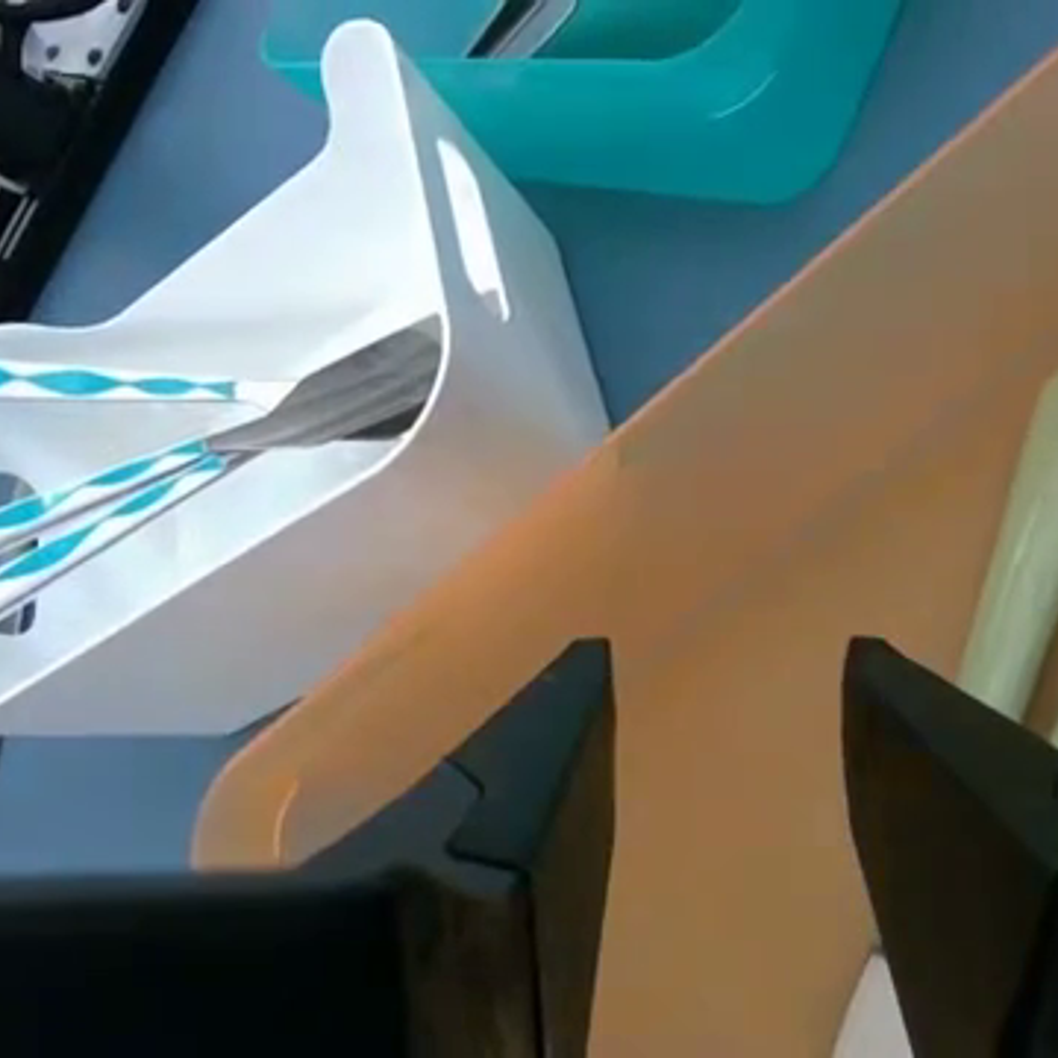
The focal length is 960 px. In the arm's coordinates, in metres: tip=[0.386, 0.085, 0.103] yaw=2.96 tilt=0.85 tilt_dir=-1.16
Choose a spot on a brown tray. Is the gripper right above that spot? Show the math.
Brown tray: pixel (680, 636)
Spot straight below the gripper: (978, 747)
Gap right in the image ≈ -0.070 m
Gap up in the image ≈ 0.030 m
Image right, in the arm's axes = (cos(yaw), sin(yaw)) = (cos(2.96), sin(2.96)) = (-0.984, 0.181)
Image up, in the arm's axes = (-sin(yaw), cos(yaw)) = (-0.181, -0.984)
Move = gap right × image right + gap up × image up = -0.070 × (-0.984, 0.181) + 0.030 × (-0.181, -0.984) = (0.063, -0.042) m
New position = tip + move = (0.386, 0.085) + (0.063, -0.042) = (0.449, 0.043) m
Length of the move = √(0.063² + (-0.042)²) = 0.076 m
Lined up (within 0.02 m)? 0.076 ≥ 0.02, so no
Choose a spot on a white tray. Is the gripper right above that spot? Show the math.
White tray: pixel (456, 324)
Spot straight below the gripper: (978, 747)
Gap right in the image ≈ -0.075 m
Gap up in the image ≈ 0.081 m
Image right, in the arm's axes = (cos(yaw), sin(yaw)) = (cos(2.96), sin(2.96)) = (-0.984, 0.181)
Image up, in the arm's axes = (-sin(yaw), cos(yaw)) = (-0.181, -0.984)
Move = gap right × image right + gap up × image up = -0.075 × (-0.984, 0.181) + 0.081 × (-0.181, -0.984) = (0.059, -0.093) m
New position = tip + move = (0.386, 0.085) + (0.059, -0.093) = (0.445, -0.008) m
Length of the move = √(0.059² + (-0.093)²) = 0.110 m
Lined up (within 0.02 m)? 0.110 ≥ 0.02, so no
